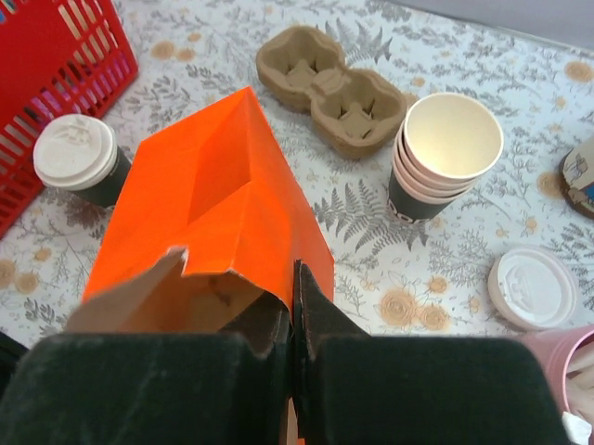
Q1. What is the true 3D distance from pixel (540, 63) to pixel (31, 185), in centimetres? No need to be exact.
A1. 75 cm.

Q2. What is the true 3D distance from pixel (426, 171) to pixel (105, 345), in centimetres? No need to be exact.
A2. 32 cm.

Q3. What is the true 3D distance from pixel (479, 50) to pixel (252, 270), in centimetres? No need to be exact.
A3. 61 cm.

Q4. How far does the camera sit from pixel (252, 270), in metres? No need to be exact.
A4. 0.10 m.

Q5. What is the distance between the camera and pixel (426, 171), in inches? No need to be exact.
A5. 13 in.

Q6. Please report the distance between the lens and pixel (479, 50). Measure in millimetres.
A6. 554 mm.

